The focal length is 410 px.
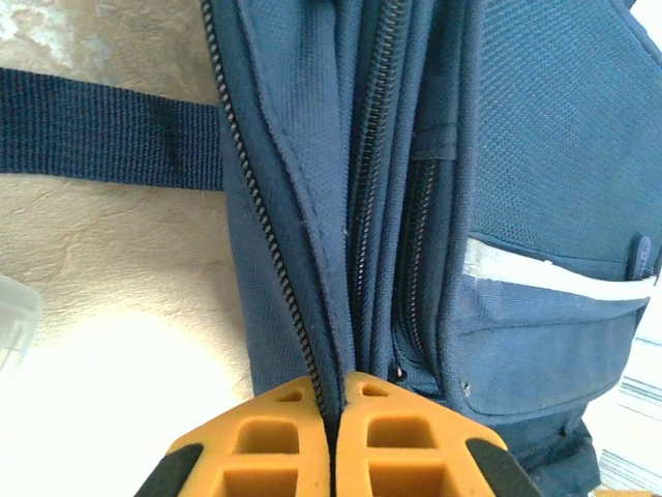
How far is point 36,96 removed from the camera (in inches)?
3.93

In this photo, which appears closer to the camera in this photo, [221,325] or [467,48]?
[467,48]

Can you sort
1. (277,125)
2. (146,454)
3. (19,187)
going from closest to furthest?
(277,125) → (19,187) → (146,454)

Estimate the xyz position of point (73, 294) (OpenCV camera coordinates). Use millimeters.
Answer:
(-71, 13, 113)

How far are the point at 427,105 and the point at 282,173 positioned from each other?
0.204 feet

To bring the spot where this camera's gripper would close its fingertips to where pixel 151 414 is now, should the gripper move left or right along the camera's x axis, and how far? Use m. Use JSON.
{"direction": "left", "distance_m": 0.060}

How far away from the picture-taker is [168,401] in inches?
5.38

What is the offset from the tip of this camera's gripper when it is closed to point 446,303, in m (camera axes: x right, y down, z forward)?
(0.034, -0.018, 0.028)

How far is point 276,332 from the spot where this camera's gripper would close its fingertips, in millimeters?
21

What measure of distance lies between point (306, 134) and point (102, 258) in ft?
0.25

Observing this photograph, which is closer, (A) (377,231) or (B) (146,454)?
(A) (377,231)

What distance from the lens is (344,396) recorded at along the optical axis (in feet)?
0.25

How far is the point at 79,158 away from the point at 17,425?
74 millimetres

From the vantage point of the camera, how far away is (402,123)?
107 mm

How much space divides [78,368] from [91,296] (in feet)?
0.07

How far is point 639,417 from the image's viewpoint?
604 mm

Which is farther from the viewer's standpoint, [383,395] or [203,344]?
[203,344]

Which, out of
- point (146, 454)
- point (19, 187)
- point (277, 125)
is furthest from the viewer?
point (146, 454)

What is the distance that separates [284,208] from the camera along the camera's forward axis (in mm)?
74

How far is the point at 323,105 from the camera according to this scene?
8.3cm

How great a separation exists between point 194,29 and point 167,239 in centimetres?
6.4

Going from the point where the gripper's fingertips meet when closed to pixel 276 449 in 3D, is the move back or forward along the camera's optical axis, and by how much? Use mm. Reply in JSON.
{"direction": "back", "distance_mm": 21}

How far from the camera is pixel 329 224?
0.08m

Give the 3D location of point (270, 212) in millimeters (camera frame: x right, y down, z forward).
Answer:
(-10, -7, 74)

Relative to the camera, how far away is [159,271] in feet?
0.42

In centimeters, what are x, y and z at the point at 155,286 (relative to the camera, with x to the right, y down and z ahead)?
(-5.4, 1.2, 12.7)
